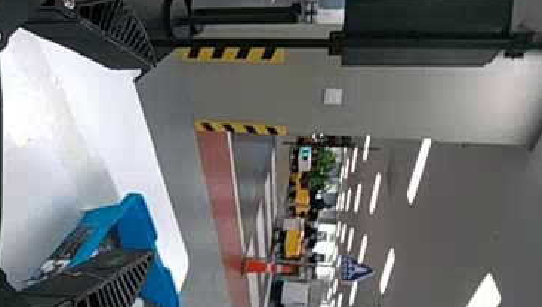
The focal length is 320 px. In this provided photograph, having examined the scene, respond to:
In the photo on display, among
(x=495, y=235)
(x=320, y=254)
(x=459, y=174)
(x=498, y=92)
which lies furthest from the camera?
(x=320, y=254)

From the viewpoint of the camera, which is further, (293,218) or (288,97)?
(293,218)

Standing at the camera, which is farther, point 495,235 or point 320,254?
point 320,254

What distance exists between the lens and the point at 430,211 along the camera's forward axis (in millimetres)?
4042

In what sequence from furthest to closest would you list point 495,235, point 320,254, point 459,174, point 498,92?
point 320,254, point 459,174, point 495,235, point 498,92

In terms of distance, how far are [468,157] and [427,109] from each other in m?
1.40

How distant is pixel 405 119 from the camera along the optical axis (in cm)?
242.8

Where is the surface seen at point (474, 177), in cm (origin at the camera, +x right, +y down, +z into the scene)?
(202.7, 23.6, 316.1)

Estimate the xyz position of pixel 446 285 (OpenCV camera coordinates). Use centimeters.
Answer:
(189.0, 142.2, 339.9)

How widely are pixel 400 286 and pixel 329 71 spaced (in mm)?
3888

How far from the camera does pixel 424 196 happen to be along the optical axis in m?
4.30

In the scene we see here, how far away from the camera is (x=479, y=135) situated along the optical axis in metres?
2.41

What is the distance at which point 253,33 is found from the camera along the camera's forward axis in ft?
8.56

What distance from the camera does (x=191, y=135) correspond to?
2737 mm

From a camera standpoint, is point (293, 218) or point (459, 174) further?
point (293, 218)

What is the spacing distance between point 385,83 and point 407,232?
3154 millimetres

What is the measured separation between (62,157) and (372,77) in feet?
7.20

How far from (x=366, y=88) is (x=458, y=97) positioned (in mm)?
645

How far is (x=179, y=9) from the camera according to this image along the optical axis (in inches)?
92.79

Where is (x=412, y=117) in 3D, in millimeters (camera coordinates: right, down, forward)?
(1066, -269, 2413)

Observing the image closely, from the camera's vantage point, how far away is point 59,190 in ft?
1.39

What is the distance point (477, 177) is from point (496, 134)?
0.90 meters

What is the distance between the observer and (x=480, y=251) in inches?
114.58
